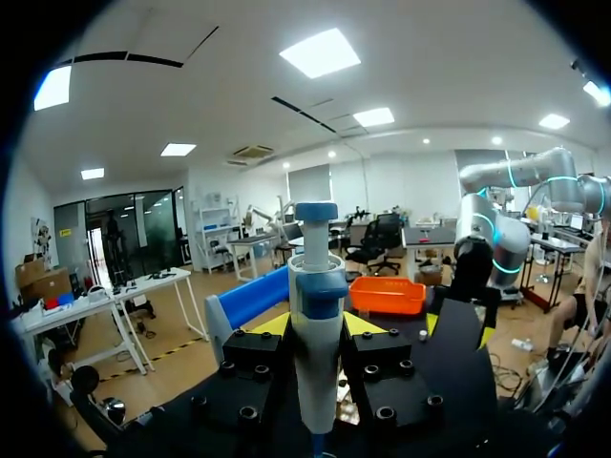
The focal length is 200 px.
Q1. What's the depth to the surface at (343, 110) in feet? Tell me briefly.
A1. About 8ft.

Q2. Can you tell how far the surface at (358, 80) is from the camera in feet? Answer in a sentence.
A2. The camera is 6ft from the surface at (358, 80).

Q3. Tell me the distance from the camera to the surface at (338, 72). (in feet) Tell me briefly.
A3. Roughly 5ft.

Q4. Is the gap between the camera and the surface at (148, 174) smaller than 20ft? Write 1 for yes and 0 for no.
A4. 1

Q5. Say whether the surface at (424, 363) sits closer to the lens than the surface at (286, 114) does. Write 1 for yes and 0 for no.
A5. 1

Q6. What's the distance to the surface at (327, 135) from the camera position in feet? Tell me briefly.
A6. Estimated at 12ft.

